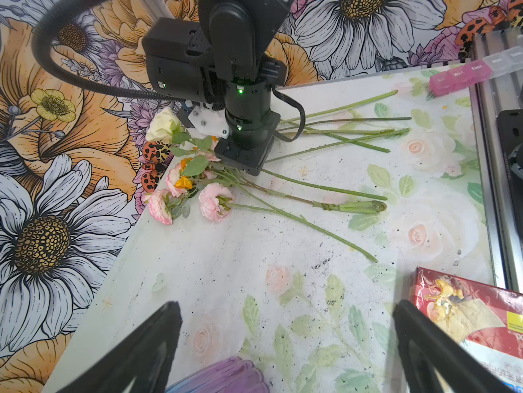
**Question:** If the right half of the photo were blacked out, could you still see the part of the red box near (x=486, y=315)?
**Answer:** no

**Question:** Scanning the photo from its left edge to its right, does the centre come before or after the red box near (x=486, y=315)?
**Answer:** before

